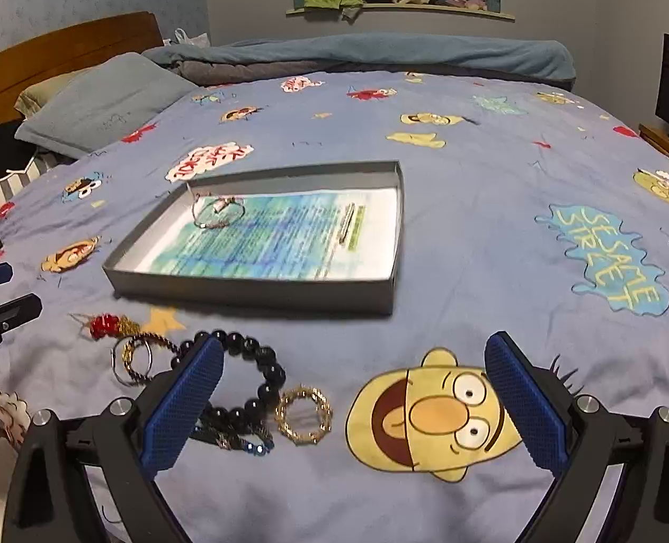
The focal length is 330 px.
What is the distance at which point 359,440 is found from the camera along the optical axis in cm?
18.7

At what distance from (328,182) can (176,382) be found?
32.4cm

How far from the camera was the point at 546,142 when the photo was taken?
45.8cm

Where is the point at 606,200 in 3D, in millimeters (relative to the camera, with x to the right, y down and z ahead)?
(347, -84, 302)

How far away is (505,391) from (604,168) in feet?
1.685

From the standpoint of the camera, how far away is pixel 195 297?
0.263 metres

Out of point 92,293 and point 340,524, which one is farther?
point 92,293

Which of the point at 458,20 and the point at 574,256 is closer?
the point at 574,256

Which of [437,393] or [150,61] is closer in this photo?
[437,393]

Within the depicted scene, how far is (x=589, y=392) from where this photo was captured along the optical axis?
0.540 feet

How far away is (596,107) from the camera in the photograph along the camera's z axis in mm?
664

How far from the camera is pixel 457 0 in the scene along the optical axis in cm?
171.4

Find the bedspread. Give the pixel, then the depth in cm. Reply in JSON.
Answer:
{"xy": [461, 198], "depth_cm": 34.4}

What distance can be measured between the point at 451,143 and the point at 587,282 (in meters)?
0.329

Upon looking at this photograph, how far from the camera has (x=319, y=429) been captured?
0.196 m

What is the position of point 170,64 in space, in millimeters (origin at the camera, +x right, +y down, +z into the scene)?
(-765, -916, 1121)

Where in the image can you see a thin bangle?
[216,212]

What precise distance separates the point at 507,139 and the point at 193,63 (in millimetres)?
1301

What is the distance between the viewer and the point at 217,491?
17.2 cm
